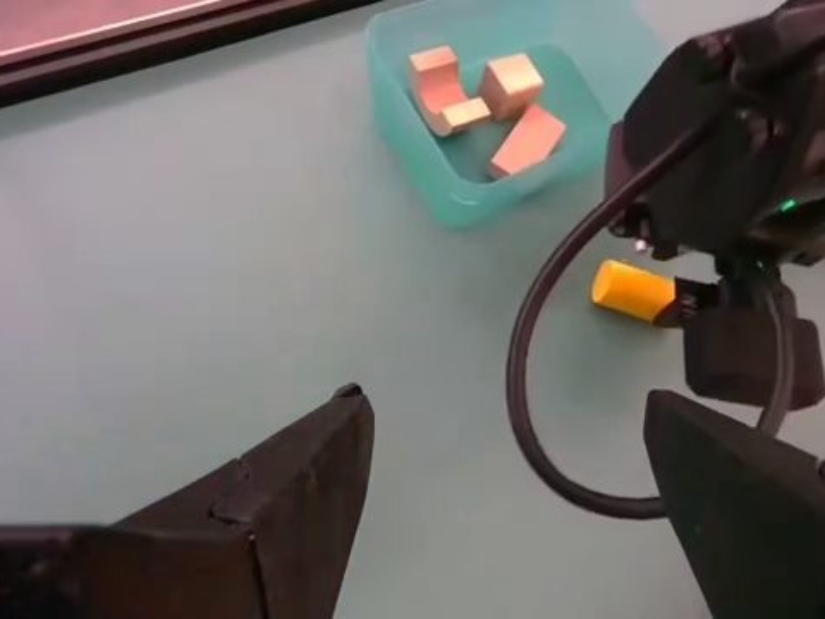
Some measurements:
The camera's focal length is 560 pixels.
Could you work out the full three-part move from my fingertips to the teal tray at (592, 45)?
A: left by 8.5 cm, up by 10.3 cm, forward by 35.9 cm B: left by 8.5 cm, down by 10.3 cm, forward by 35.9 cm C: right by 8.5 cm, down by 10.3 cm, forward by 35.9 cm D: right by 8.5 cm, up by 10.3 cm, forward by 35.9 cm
D
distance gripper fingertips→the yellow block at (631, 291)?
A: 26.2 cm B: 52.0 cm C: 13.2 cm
A
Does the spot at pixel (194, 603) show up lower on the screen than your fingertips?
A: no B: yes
B
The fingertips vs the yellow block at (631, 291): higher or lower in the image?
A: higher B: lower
B
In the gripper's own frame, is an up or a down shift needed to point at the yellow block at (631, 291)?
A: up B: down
B
